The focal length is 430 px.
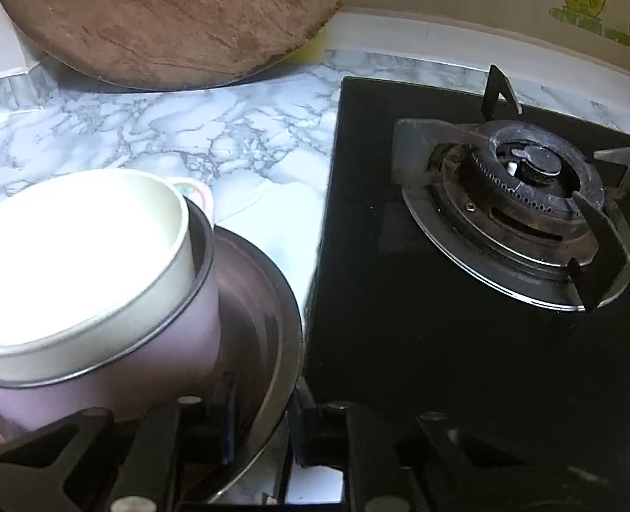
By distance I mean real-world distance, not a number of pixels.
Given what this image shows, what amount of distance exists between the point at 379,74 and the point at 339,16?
93 millimetres

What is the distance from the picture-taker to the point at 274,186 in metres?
0.318

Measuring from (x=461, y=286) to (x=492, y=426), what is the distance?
88mm

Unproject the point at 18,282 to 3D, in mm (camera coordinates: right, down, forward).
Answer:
(-124, 10, 151)

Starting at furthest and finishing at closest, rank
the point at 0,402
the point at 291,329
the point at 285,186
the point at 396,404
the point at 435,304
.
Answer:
the point at 285,186, the point at 435,304, the point at 396,404, the point at 291,329, the point at 0,402

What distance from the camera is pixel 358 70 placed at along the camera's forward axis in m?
0.461

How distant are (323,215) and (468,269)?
0.105 meters

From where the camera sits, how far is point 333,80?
1.450ft

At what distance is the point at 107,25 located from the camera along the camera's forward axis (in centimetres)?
35.5

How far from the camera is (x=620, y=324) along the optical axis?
233 millimetres

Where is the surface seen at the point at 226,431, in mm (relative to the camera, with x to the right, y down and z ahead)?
(-20, 40, 91)

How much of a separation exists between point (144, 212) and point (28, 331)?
7.1 cm

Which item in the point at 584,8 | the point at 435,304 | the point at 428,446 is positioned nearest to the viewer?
the point at 428,446

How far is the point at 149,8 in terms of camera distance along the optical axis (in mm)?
347

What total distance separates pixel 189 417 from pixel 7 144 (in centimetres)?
44.8

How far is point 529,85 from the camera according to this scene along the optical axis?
476 millimetres

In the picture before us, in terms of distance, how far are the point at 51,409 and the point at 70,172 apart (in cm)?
29.4

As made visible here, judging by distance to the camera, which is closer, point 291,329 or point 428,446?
point 428,446

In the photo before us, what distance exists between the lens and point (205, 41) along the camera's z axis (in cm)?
38.2

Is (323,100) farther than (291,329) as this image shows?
Yes

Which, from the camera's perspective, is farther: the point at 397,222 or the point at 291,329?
the point at 397,222

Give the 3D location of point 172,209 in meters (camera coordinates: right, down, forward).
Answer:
(-0.050, -0.017, 0.146)

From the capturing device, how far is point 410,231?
0.282 metres
